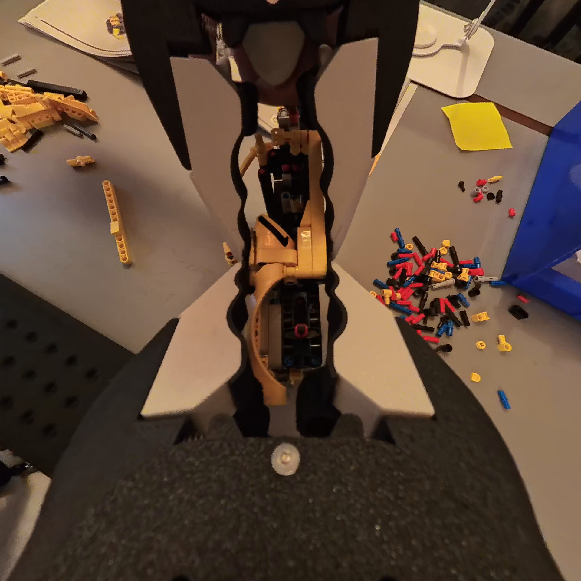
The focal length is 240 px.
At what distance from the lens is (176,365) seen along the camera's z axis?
7.4cm

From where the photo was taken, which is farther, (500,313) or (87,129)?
(87,129)

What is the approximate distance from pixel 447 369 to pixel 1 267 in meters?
0.380

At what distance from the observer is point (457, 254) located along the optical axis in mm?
278

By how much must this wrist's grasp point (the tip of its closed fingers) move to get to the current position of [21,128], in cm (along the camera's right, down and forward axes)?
(-31.4, -17.4, 13.2)

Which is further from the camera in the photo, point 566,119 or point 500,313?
point 566,119

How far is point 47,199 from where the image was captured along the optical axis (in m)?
0.267

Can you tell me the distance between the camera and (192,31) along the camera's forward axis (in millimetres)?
84

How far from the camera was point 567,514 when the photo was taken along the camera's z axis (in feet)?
0.697

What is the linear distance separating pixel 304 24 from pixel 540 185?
360mm

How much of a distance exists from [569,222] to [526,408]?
175 millimetres

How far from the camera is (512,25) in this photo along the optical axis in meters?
1.325

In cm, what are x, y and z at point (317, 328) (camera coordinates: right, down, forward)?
(1.6, 2.3, 14.5)

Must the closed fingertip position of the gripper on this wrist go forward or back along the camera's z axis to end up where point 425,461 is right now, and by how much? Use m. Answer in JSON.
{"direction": "back", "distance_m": 0.100}

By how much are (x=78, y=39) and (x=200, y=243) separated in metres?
0.353

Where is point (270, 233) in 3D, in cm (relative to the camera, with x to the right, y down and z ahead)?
(-1.2, -3.3, 14.0)

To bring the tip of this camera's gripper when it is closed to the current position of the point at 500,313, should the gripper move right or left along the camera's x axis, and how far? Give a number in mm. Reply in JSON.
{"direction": "right", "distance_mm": 226}

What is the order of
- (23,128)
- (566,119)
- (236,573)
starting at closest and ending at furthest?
1. (236,573)
2. (23,128)
3. (566,119)

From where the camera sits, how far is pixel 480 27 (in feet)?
1.280

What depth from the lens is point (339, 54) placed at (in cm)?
9.1

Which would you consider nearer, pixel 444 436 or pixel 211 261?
pixel 444 436

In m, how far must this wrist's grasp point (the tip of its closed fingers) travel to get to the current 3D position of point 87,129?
0.338

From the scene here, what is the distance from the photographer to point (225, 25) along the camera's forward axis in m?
0.085

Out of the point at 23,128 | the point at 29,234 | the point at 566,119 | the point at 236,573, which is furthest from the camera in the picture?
the point at 566,119

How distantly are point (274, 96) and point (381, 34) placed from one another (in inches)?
2.22

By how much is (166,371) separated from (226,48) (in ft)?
1.317

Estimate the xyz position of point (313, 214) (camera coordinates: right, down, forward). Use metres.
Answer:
(0.014, -0.045, 0.144)
